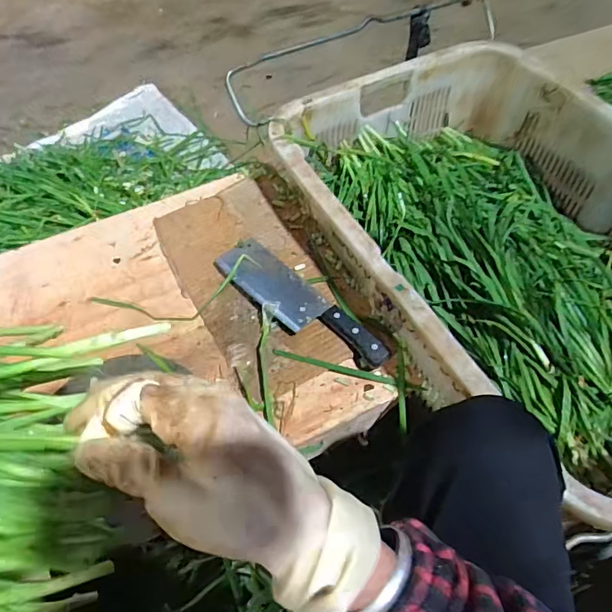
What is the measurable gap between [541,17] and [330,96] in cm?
111.1

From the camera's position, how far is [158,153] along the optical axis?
112.7cm

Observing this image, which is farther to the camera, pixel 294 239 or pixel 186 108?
pixel 186 108

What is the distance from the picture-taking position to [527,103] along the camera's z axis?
75.4 centimetres

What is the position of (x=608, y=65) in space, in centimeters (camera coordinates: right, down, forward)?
(60.6, -48.1, 92.8)

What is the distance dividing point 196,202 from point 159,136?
1.798 feet

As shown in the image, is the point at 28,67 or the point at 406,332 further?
the point at 28,67

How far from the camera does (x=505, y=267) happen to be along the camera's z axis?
2.005 ft

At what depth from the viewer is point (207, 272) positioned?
64.5 centimetres

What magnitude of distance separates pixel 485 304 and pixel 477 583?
42.7 centimetres

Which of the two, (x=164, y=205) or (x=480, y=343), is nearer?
(x=480, y=343)

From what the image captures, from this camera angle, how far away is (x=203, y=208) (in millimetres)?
711

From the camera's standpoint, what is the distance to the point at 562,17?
1348 millimetres

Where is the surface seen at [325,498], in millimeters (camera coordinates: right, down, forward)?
(9, 95, 229)

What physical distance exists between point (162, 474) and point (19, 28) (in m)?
1.818

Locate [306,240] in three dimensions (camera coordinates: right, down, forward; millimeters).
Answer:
(1, -95, 672)

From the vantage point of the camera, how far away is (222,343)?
587 millimetres

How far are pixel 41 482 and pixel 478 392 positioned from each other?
1.197 ft

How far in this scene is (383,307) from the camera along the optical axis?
1.929 ft

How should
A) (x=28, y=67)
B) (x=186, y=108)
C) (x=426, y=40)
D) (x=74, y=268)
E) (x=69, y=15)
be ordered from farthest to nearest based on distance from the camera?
(x=69, y=15) > (x=28, y=67) > (x=186, y=108) > (x=426, y=40) > (x=74, y=268)

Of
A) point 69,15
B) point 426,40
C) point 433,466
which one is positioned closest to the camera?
point 433,466

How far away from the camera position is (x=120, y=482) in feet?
0.715

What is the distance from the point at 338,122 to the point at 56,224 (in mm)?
535
